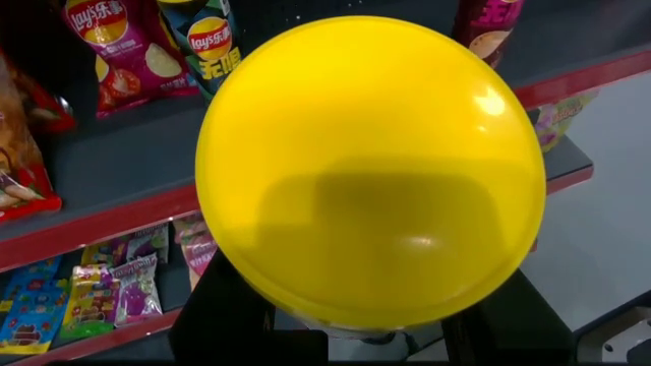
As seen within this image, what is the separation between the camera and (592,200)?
1.24 m

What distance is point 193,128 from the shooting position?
460mm

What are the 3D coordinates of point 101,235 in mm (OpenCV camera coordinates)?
(-286, 59, 407)

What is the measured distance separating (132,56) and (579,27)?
2.236ft

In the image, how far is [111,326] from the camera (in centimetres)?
70.8

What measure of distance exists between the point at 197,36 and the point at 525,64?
1.480 feet

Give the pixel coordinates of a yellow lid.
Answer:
[371, 168]

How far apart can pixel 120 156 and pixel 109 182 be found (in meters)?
0.04

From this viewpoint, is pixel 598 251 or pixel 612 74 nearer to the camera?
pixel 612 74

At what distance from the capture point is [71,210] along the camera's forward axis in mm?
395

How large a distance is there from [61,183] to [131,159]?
0.09 metres

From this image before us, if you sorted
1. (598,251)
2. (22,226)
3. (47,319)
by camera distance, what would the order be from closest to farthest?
(22,226) → (47,319) → (598,251)

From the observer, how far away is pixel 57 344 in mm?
695

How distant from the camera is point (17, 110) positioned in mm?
420

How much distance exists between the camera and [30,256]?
0.40m

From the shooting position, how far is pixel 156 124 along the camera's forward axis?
18.59 inches

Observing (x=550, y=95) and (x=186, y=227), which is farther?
(x=186, y=227)

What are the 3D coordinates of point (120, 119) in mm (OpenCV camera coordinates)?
(-314, -103, 489)
